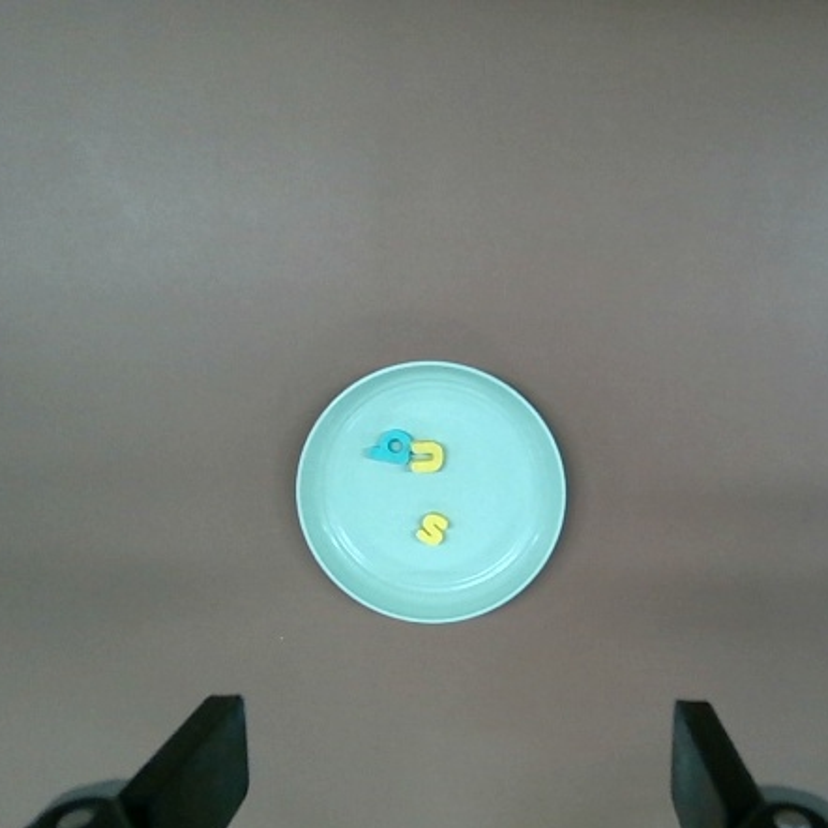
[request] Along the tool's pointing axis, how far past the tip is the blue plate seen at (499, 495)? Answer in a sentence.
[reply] The gripper's remaining advance to be level with the blue plate seen at (499, 495) is 392 mm.
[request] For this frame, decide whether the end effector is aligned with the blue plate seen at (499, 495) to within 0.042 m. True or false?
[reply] true
